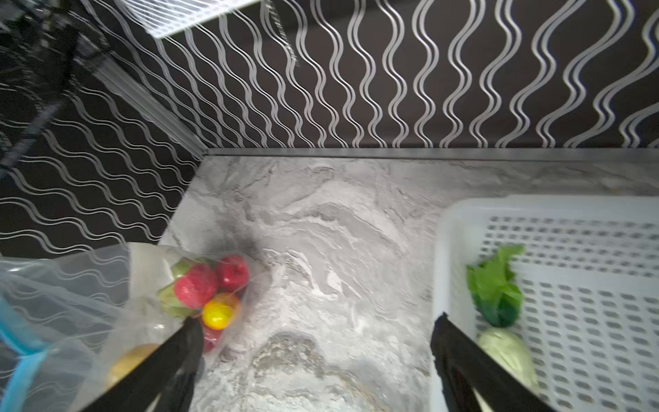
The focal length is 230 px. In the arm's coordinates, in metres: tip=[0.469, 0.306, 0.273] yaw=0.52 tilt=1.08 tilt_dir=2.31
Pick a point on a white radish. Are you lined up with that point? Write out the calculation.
White radish: pixel (506, 349)
Going straight down, the gripper lands at: (390, 347)
Gap right in the picture ≈ 0.114 m
Gap up in the picture ≈ -0.004 m
Picture right, in the arm's axes = (cos(yaw), sin(yaw)) = (cos(0.52), sin(0.52)) = (0.868, 0.497)
Picture up, in the arm's axes = (-sin(yaw), cos(yaw)) = (-0.497, 0.868)
Move = gap right * picture right + gap up * picture up = 0.114 * (0.868, 0.497) + (-0.004) * (-0.497, 0.868) = (0.101, 0.053) m
Goal = tip + move = (0.469, 0.306) + (0.101, 0.053) = (0.570, 0.359) m
Length of the move = sqrt(0.101^2 + 0.053^2) = 0.114 m
Lined up (within 0.02 m)? 0.114 >= 0.02, so no
